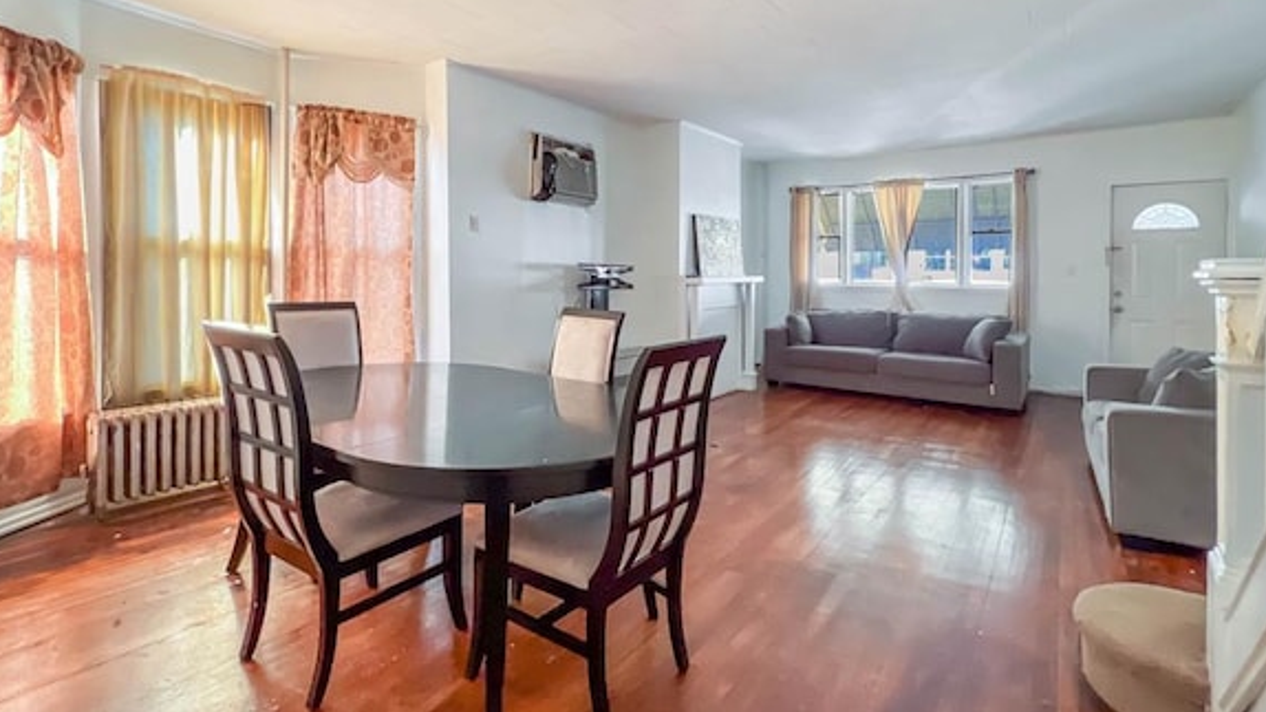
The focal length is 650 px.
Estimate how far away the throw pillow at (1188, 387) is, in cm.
291.8
